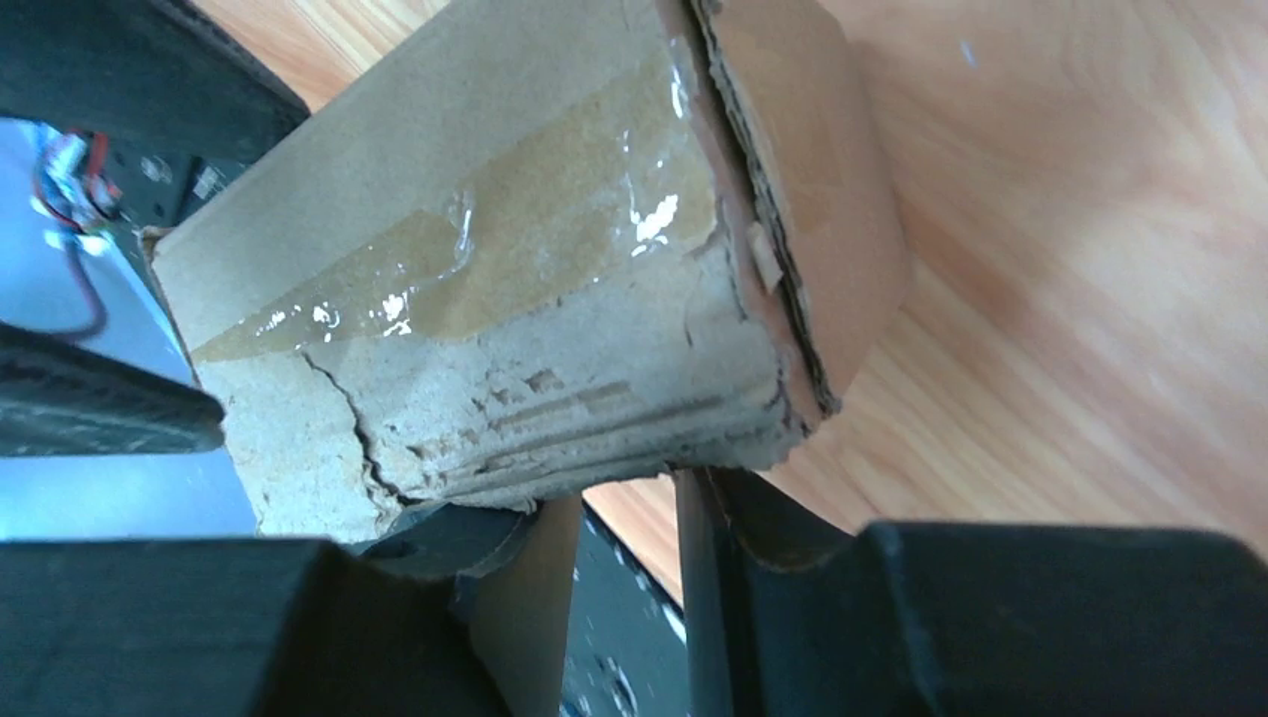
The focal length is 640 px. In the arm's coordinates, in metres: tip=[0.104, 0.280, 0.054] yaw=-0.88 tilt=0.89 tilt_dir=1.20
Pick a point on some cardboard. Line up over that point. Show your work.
Cardboard: at (534, 290)
Spot straight below the gripper: (602, 432)
Gap right in the picture ≈ 0.030 m (measured parallel to the ground, though from here the point appears left of the landing spot)
Gap up in the picture ≈ 0.035 m
Picture right, in the arm's axes = (cos(yaw), sin(yaw)) = (cos(-0.88), sin(-0.88)) = (0.637, -0.771)
Picture up, in the arm's axes = (-sin(yaw), cos(yaw)) = (0.771, 0.637)
Move = gap right × picture right + gap up × picture up = 0.030 × (0.637, -0.771) + 0.035 × (0.771, 0.637) = (0.046, -0.001) m
Target = tip + move = (0.104, 0.280) + (0.046, -0.001) = (0.150, 0.279) m
Length of the move = √(0.046² + (-0.001)²) = 0.046 m
Lined up before moving (within 0.02 m)? 0.046 ≥ 0.02, so no
